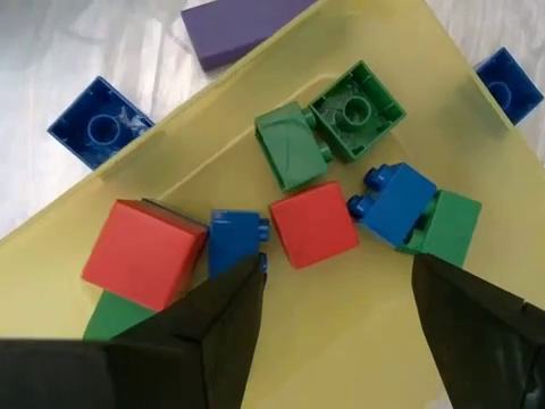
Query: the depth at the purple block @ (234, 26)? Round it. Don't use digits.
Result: seventeen centimetres
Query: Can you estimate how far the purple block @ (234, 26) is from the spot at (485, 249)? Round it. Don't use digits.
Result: seventeen centimetres
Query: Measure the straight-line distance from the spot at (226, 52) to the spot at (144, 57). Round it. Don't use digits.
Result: four centimetres
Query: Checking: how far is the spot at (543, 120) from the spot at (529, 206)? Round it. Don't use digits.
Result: five centimetres
